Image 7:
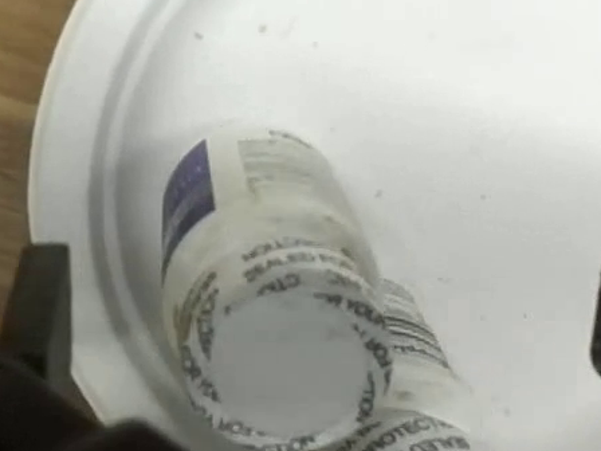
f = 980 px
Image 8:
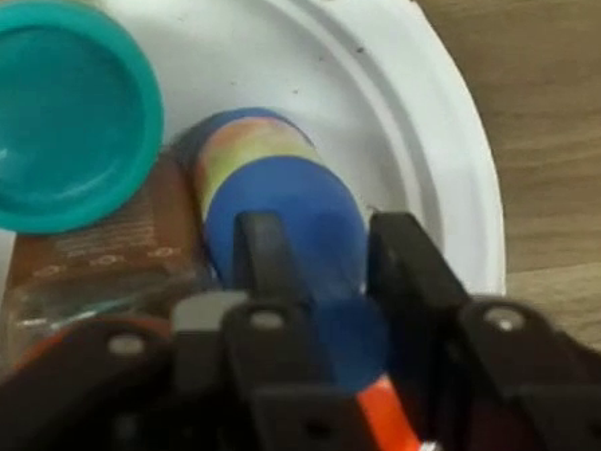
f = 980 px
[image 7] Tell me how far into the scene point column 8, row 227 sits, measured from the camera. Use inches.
10.1 in

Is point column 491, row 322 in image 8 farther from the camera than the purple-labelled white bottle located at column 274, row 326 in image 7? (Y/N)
N

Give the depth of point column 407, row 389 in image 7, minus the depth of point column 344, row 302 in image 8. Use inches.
1.8 in

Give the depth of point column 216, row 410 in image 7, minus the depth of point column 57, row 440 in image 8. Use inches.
3.5 in

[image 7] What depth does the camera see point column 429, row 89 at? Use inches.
10.1 in

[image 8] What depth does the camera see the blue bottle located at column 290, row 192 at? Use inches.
7.7 in

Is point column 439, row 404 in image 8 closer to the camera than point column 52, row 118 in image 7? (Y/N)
Y

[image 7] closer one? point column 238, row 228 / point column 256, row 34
point column 238, row 228

